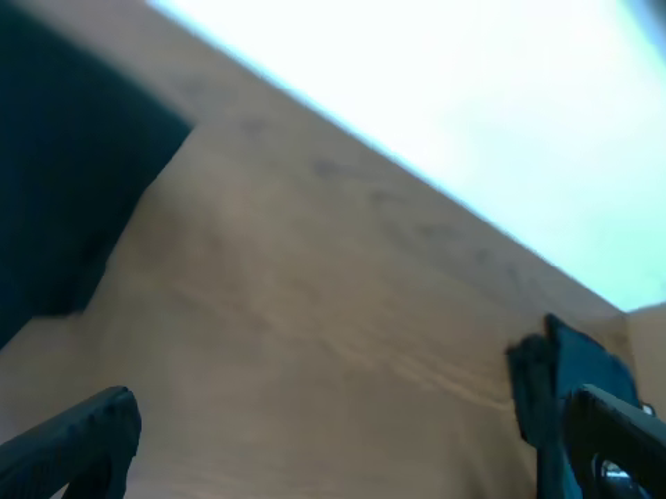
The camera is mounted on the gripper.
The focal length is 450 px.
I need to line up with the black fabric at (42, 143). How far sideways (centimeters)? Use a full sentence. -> The left-right offset of the black fabric at (42, 143) with respect to the end effector is 23.1 cm left.
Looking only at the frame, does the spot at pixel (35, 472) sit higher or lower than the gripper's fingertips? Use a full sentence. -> In the frame, the spot at pixel (35, 472) appears lower than the gripper's fingertips.
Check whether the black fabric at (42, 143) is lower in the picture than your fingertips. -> No.
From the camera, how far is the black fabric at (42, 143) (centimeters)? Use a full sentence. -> The scene depth at the black fabric at (42, 143) is 33.3 cm.
